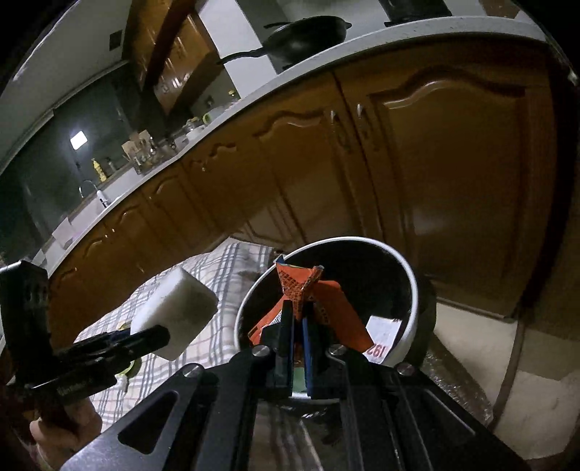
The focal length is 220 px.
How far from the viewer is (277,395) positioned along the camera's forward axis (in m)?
0.068

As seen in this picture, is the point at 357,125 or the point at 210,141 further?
the point at 210,141

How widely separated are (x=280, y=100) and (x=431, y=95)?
397 millimetres

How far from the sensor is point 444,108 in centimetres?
27.6

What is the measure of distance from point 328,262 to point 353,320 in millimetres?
173

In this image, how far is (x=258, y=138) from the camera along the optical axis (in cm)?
68.9

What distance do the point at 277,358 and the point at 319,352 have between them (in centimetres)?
1.6

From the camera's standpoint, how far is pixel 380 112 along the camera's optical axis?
1.235 feet

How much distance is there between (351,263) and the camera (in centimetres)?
28.8

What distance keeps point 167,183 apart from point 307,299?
5.274 feet

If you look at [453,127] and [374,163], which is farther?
[374,163]

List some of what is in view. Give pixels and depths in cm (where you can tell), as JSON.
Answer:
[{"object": "bin", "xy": [405, 268], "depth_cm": 20.1}, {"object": "pan", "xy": [308, 36]}, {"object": "orange wrapper", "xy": [308, 296], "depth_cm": 11.5}]

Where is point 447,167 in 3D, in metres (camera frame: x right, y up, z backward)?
(0.313, 0.167, -0.355)

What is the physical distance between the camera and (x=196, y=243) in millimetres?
1584

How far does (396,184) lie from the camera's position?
0.480 meters

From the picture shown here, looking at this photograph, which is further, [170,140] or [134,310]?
[170,140]

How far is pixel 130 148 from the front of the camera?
4.513ft

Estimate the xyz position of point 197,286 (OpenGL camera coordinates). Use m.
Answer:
(-0.078, -0.029, -0.165)
